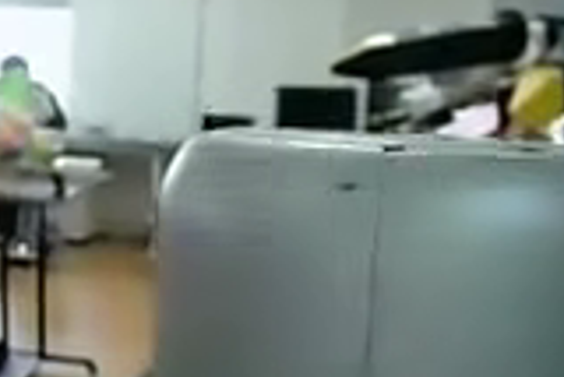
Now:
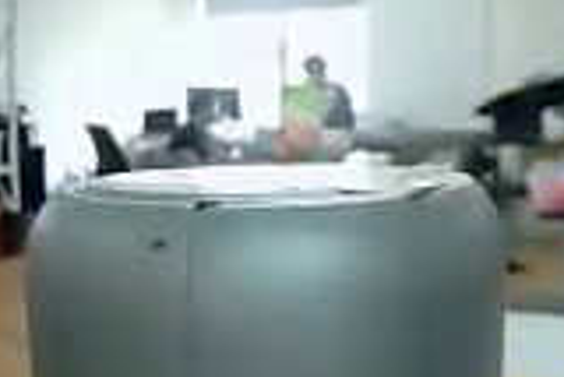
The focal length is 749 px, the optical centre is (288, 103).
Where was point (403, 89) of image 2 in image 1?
[105, 97]
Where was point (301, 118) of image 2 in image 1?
[15, 115]
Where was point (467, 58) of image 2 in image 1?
[174, 70]
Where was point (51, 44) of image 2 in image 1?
out of view
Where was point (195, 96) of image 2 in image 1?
out of view
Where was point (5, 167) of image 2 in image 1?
out of view
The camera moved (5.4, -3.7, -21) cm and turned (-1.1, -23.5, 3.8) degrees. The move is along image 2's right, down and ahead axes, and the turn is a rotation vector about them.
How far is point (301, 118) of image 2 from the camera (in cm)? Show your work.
Same point in image 1: (15, 115)
Lens distortion: too large to triangulate
Depth ≈ 253.3 cm
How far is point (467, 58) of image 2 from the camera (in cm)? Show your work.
Same point in image 1: (174, 70)
Lens distortion: small
Without the rotation = (174, 70) rotated by (1.1, 23.5, -3.8) degrees = (484, 52)
Shift in x = 484 − 467 = 17 px
Pixels from centre = 484 − 288 = 196 px
Depth = (focal length × move right − pixels from centre × move ahead) / shift = (749 × 5.4 − 196 × (-21)) / 17 = (4044.6 − (-4116)) / 17 = 8160.6 / 17 = 480.0 cm
